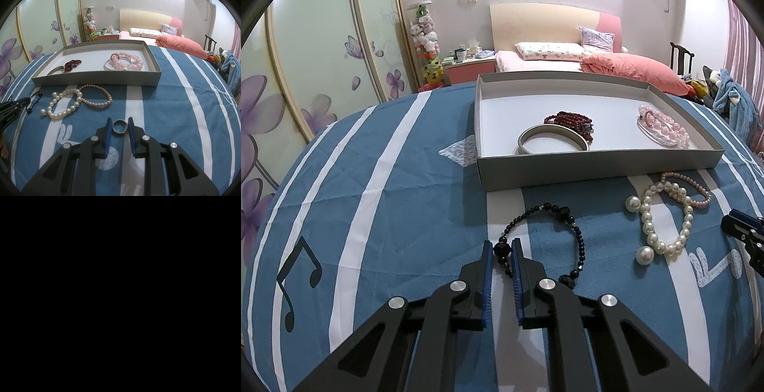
depth from camera for the grey tray at [96, 78]
1) 17 cm 2) 31 cm
=> 1) 17 cm
For this image, determine the depth of the spot at [178, 156].
1) 5 cm 2) 13 cm 3) 8 cm
=> 1) 5 cm
If I drew a straight line from the spot at [188, 99] to the grey tray at [96, 78], how long would it be?
1) 19 cm 2) 11 cm
=> 1) 19 cm
Say which is nearer to the lens: the spot at [102, 74] or the spot at [60, 140].
1) the spot at [60, 140] 2) the spot at [102, 74]
=> 1) the spot at [60, 140]
What distance is the spot at [179, 66] from the camera at?
1) 23 cm 2) 11 cm
=> 1) 23 cm
What distance is the spot at [86, 24] from the camera at?
1) 144 cm 2) 229 cm
=> 1) 144 cm
